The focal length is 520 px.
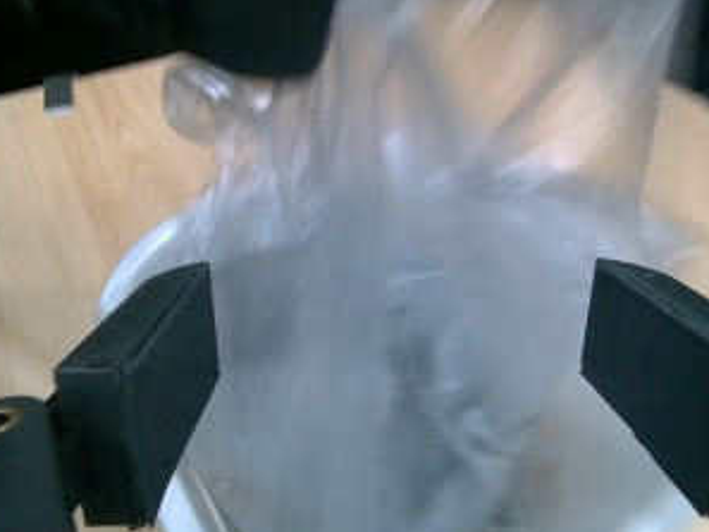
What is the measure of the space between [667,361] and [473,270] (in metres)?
0.255

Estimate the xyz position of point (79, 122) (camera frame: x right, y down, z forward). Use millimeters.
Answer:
(-213, -111, 401)

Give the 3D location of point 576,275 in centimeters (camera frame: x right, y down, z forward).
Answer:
(14.5, 0.6, 33.8)

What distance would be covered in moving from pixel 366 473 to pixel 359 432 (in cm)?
2.0

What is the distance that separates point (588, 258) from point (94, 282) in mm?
317

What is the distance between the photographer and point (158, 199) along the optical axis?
1.170 feet

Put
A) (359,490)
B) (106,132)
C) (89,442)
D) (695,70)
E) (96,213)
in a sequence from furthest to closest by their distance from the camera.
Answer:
(695,70)
(106,132)
(96,213)
(359,490)
(89,442)

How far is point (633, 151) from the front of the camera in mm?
420

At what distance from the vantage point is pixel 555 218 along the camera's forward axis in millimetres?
367

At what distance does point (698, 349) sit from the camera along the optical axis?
7.0 cm

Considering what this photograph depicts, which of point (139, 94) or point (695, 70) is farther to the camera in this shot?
point (695, 70)

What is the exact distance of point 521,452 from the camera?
0.267 meters

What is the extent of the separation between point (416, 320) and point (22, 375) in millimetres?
216

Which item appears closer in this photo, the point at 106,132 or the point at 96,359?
the point at 96,359

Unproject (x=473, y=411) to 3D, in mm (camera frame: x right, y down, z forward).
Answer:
(64, 78, 277)

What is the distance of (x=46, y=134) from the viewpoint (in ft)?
1.284

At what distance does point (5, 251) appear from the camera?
0.324m

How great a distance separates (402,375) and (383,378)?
0.035ft

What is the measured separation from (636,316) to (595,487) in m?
0.219

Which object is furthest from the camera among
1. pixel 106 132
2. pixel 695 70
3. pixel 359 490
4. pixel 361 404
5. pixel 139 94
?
pixel 695 70

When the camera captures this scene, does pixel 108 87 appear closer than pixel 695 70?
Yes

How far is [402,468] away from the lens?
259mm

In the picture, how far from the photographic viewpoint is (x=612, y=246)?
1.167 ft
